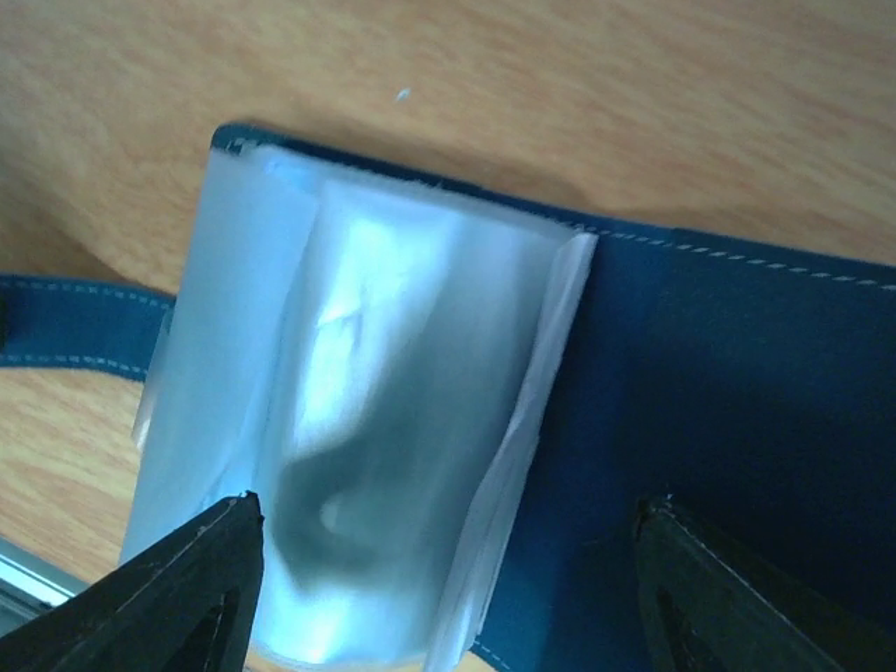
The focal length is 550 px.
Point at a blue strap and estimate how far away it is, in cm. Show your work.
Pixel: (66, 322)
Edge pixels: (78, 368), (87, 282)
Size in pixels = sqrt((87 - 78)^2 + (368 - 282)^2) = 86 px
Actual size ≈ 2.1 cm
Distance from the camera = focal length * actual size / size in pixels = 550 * 2.1 / 86 = 13.4 cm
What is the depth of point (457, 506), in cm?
10.2
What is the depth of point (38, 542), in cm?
13.9
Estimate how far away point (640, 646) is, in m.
0.109
